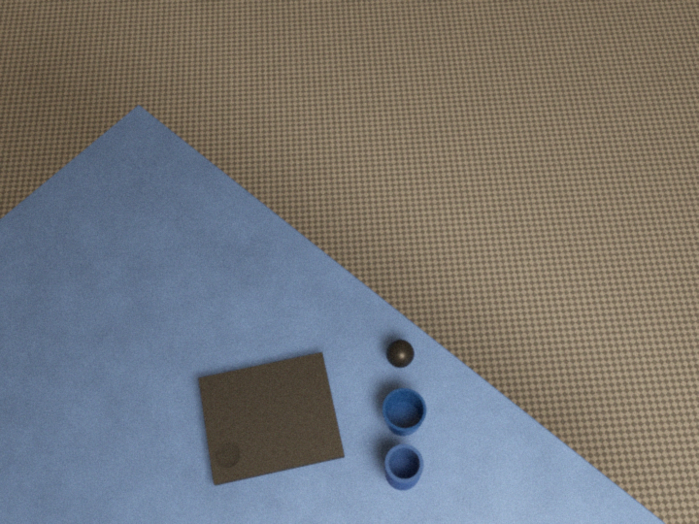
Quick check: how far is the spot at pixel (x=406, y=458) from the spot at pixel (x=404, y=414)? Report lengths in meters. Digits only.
0.060
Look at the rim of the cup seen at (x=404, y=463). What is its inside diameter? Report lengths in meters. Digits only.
0.039
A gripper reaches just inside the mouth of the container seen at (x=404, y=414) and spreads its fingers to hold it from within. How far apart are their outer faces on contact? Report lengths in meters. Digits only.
0.051
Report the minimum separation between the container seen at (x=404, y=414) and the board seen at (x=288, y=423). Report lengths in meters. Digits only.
0.062
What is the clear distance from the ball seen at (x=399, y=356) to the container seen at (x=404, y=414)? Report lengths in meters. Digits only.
0.038
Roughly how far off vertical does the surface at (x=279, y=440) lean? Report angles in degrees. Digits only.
90
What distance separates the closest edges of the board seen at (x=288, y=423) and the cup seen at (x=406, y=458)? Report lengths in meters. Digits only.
0.055
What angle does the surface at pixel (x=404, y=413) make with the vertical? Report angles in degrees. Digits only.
90
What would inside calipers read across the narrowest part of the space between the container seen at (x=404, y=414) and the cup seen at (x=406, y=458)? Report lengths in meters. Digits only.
0.021
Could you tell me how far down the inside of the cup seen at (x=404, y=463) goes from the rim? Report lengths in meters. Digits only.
0.051
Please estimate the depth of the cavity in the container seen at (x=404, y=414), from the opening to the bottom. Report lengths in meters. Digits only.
0.038
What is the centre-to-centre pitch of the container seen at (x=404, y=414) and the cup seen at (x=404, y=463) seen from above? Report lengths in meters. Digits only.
0.074
